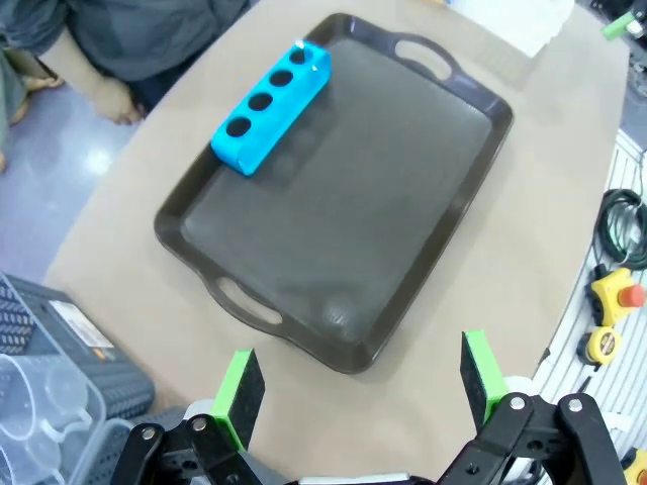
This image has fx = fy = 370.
Which of these is closer to the viewer: pixel (532, 52) or the rack located at (270, 106)?
The rack located at (270, 106), by the look of it.

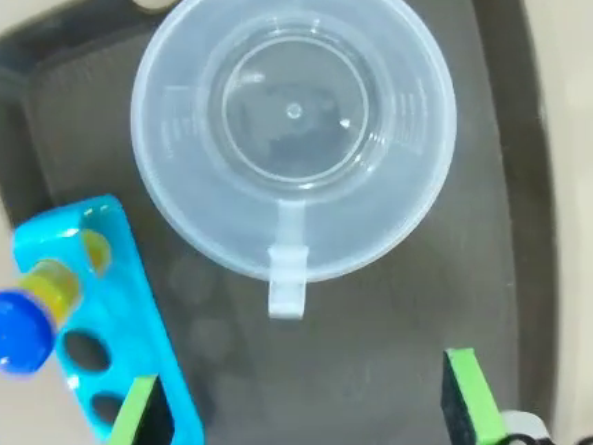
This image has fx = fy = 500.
Which of these is closer to the viewer: the blue rack located at (128, 313) or the dark tray located at (475, 313)?
The blue rack, by the look of it.

